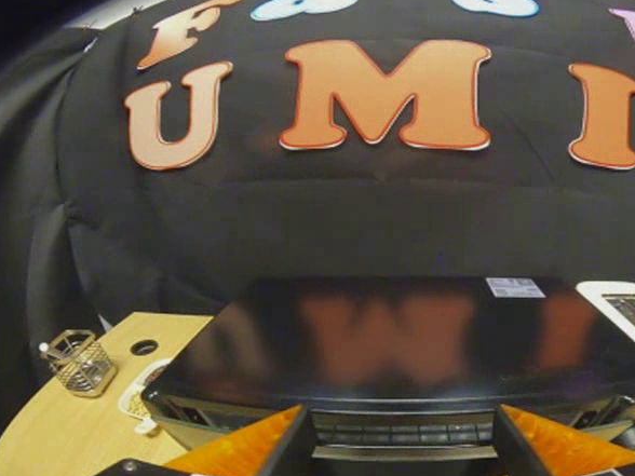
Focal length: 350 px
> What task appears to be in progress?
The gripper appears to be positioned at the front of a black appliance, possibly to operate or open it.
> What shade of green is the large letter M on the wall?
The large letter M is not green; it is orange.
> The point at column 300, row 198 vs the point at column 316, row 410, which is nearer the lens? Use a full sentence.
Out of the point at column 300, row 198 and the point at column 316, row 410, closest to the camera is the point at column 316, row 410.
> What's the camera depth reading for the black toaster oven at column 404, row 341? Use a full sentence.
The z-distance from the camera to the black toaster oven at column 404, row 341 is 227 mm.
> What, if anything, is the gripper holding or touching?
Nothing clearly visible
> Need the closer of the point at column 607, row 148 and the metal handle bar at column 400, row 452 to the camera. Use a full sentence.
Between the point at column 607, row 148 and the metal handle bar at column 400, row 452, the one closer to the camera is the metal handle bar at column 400, row 452.
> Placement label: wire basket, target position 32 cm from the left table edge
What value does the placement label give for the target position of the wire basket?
32 cm
